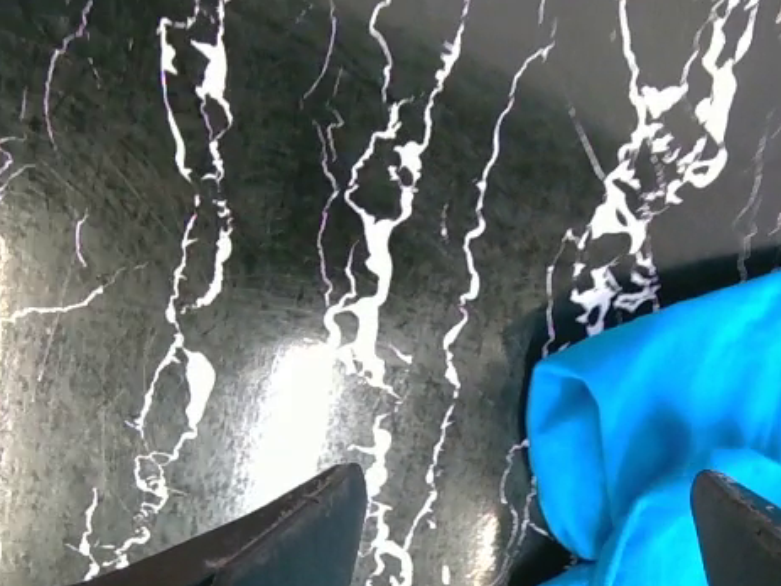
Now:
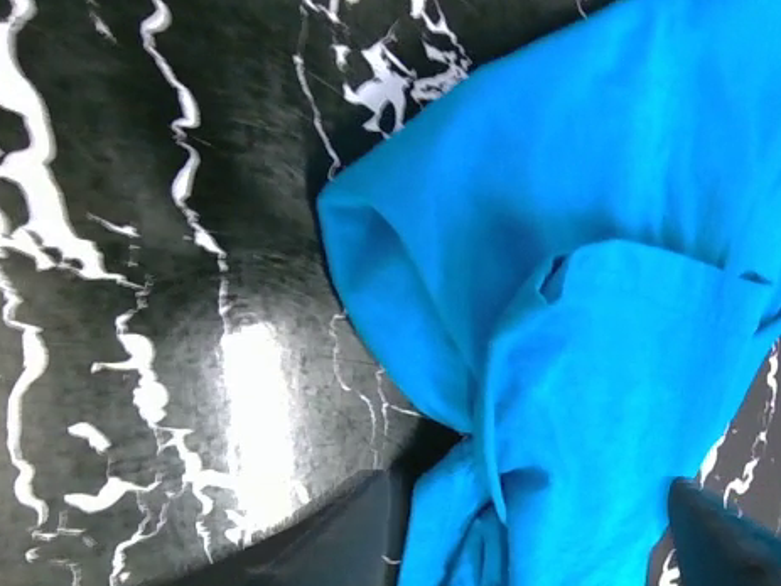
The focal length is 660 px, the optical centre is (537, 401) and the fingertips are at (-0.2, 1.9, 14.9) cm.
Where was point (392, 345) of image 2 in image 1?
[555, 479]
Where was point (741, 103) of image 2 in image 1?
out of view
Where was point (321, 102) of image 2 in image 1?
[555, 298]
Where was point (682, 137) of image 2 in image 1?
out of view
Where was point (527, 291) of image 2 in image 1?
[676, 469]
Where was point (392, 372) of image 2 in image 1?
[543, 498]
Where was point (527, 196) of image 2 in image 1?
[686, 400]
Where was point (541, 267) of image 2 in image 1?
[689, 454]
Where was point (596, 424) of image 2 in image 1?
[690, 577]
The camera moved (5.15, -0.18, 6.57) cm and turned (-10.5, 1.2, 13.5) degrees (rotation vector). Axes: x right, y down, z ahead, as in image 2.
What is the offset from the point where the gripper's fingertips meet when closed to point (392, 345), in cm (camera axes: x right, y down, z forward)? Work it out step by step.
In image 1: (555, 479)
Lens distortion: small
With the camera's turn undone = (555, 479) rotated by (10.5, -1.2, -13.5) degrees = (545, 354)
Disparity in x = 545 - 392 = 153 px
Pixels from centre = 545 - 537 = 8 px
Depth = (focal length * move right - pixels from centre * move ahead) / disparity = (660 * 5.15 - 8 * 6.57) / 153 = (3399 - 52.56) / 153 = 3346.44 / 153 = 21.9 cm
Right of the camera = (x - centre x) * depth / focal length = (392 - 537) * 21.9 / 660 = -4.8 cm
Down from the camera = (y - centre y) * depth / focal length = (345 - 401) * 21.9 / 660 = -1.9 cm
From the fingertips = (right, down, depth) - fingertips = (-4.8, -1.9, 21.9) - (-0.2, 1.9, 14.9) = (-4.6, -3.8, 7.0) cm
Would the fingertips close on that exact spot? no
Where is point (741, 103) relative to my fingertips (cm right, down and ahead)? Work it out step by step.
In image 1: out of view, so can't triangulate
Estimated depth ~ 25.0 cm
Right of the camera = (x - centre x) * depth / focal length = (741 - 537) * 25.0 / 660 = 7.7 cm
Down from the camera = (y - centre y) * depth / focal length = (103 - 401) * 25.0 / 660 = -11.3 cm
From the fingertips = (right, down, depth) - fingertips = (7.7, -11.3, 25.0) - (-0.2, 1.9, 14.9) = (7.9, -13.2, 10.1) cm
Would the fingertips close on that exact spot? no
